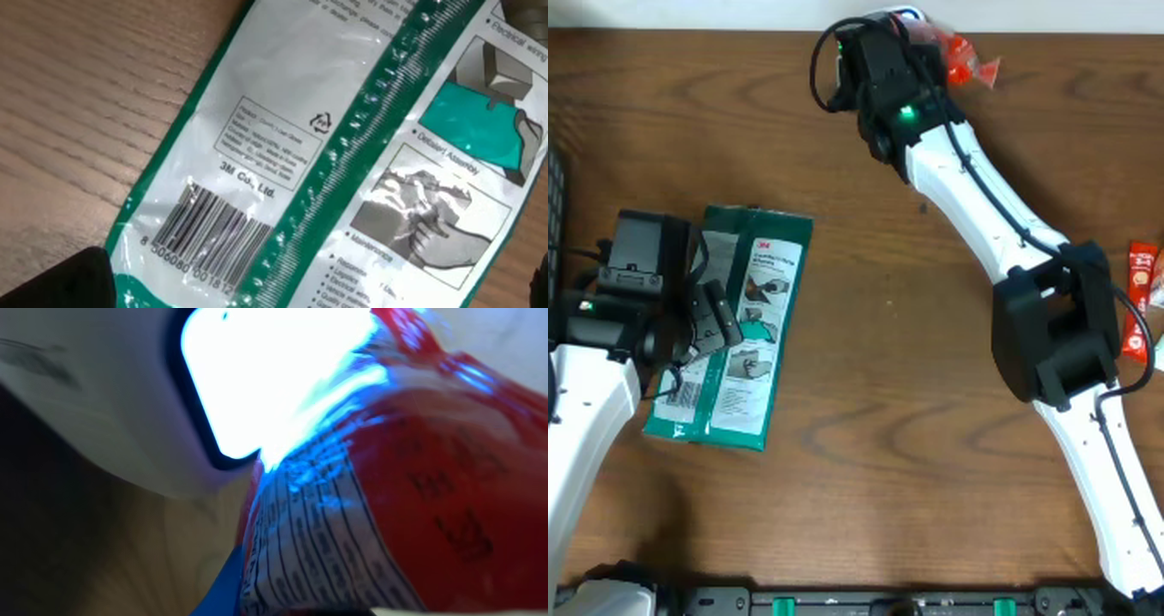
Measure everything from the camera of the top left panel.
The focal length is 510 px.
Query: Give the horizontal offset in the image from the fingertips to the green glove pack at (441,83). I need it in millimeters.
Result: right 45 millimeters
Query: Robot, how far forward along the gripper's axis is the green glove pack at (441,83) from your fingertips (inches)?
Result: about 3.9 inches
